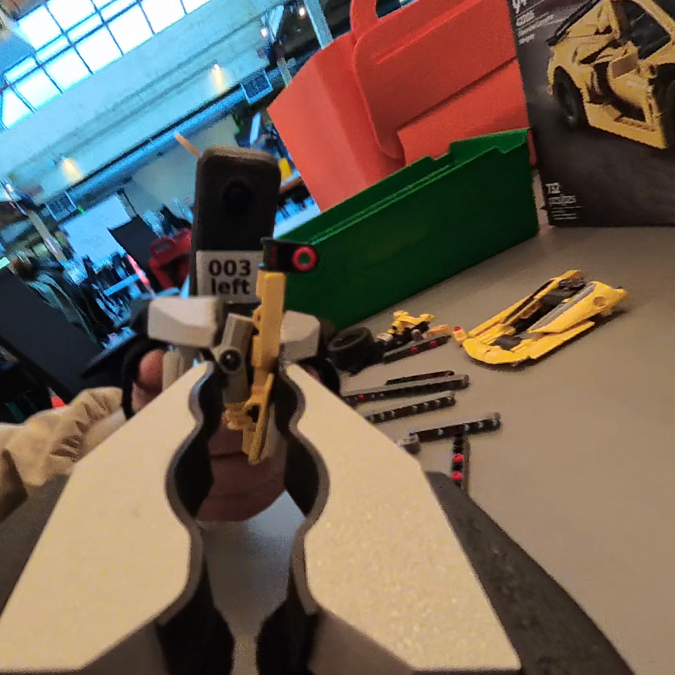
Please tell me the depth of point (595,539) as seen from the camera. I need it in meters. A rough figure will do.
0.23
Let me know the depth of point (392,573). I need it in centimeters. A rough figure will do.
7
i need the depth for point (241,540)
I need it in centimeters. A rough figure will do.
32
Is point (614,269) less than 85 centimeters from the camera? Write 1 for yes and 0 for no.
1
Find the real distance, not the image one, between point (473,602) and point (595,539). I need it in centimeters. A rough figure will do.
19
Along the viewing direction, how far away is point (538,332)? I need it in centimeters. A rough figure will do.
40
